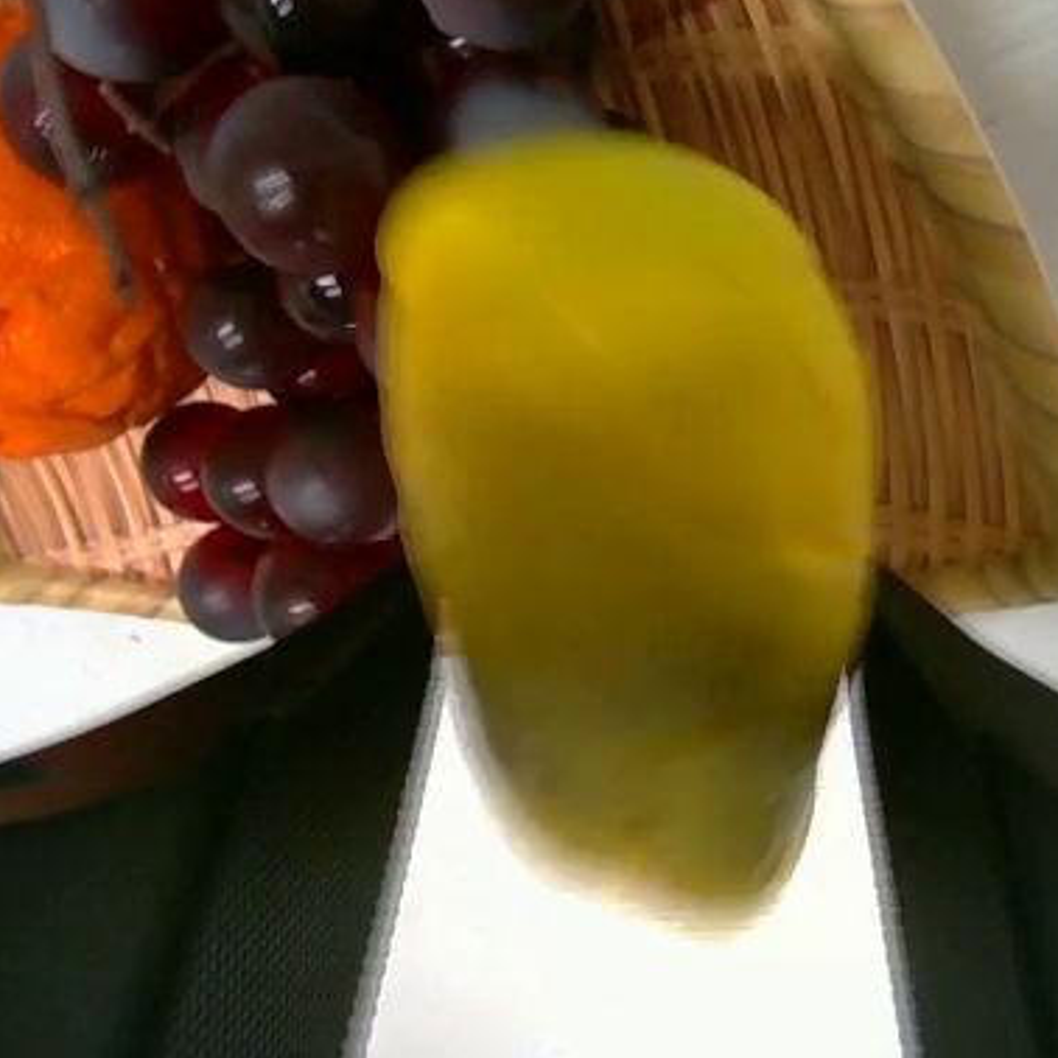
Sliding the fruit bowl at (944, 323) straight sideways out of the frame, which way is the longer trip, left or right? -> left
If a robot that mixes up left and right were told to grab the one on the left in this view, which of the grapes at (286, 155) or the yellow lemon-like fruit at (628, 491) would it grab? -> the yellow lemon-like fruit
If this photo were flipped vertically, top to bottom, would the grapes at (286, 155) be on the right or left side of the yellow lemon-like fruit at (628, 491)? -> left
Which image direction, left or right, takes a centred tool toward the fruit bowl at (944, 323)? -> right
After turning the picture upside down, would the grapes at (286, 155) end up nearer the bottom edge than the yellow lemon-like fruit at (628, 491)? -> yes
